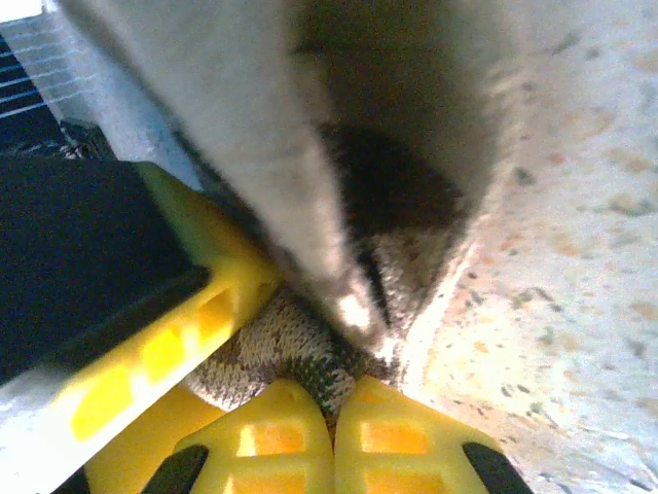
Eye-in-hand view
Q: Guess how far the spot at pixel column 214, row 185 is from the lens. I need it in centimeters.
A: 13.9 centimeters
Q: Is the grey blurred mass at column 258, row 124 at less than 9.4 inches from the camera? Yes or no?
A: Yes
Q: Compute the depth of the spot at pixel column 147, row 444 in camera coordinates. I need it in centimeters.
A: 10.3 centimeters
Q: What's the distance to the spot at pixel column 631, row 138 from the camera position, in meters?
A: 0.039 meters
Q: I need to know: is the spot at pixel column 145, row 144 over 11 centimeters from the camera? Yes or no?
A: Yes
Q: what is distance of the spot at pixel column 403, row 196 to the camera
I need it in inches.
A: 2.7 inches
